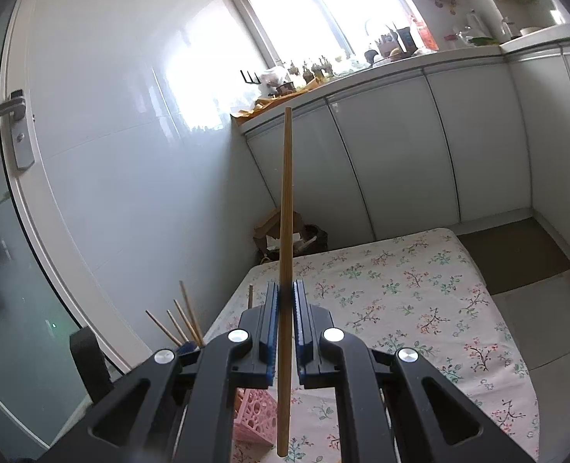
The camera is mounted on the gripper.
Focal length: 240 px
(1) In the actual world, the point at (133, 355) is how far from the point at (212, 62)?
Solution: 117.2 centimetres
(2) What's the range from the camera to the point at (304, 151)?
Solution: 93.5 centimetres
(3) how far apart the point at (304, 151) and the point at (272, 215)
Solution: 29.3 centimetres
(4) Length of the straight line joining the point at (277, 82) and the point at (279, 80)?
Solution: 2.2 centimetres
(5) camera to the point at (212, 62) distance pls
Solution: 88.9 centimetres
